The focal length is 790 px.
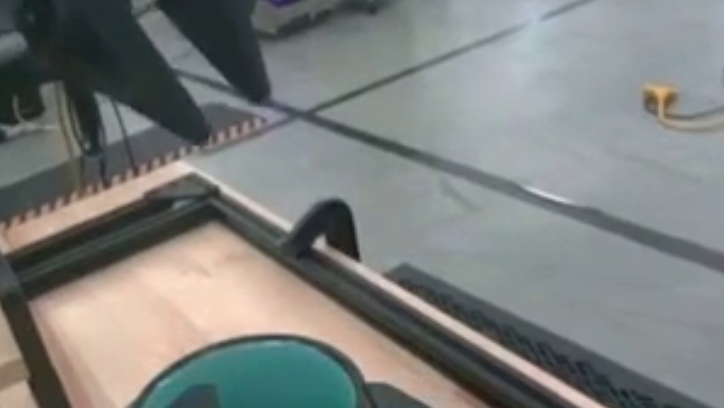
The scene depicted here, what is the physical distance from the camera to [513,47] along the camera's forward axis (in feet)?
12.31

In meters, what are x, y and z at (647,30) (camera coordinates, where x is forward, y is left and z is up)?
(3.642, -1.159, 0.714)

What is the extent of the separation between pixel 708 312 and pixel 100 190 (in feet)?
5.03

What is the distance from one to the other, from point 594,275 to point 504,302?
0.24 m

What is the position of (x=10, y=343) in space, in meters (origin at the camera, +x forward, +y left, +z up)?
(0.333, 0.159, -0.063)

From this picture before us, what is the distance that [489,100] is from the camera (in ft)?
10.73

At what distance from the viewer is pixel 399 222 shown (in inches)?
98.39

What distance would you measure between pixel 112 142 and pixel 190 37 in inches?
49.55

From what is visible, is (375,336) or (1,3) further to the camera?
(375,336)

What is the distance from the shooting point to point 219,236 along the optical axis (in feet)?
2.38

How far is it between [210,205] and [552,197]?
6.192ft

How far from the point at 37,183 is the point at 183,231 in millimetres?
2751

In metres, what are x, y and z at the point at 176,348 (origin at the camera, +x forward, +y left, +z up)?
(0.569, 0.139, -0.108)

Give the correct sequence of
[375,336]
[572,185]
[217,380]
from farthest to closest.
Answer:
[572,185], [375,336], [217,380]

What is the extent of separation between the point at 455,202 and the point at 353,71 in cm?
146.9

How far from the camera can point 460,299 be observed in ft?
3.47

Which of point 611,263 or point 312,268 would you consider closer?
point 312,268

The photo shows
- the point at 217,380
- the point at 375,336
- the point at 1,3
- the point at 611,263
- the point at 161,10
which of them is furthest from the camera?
the point at 611,263

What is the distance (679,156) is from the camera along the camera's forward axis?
2.63 meters

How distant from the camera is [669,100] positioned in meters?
2.98

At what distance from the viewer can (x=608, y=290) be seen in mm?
2050

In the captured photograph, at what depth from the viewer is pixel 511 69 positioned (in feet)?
11.55

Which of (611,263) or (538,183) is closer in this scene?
(611,263)
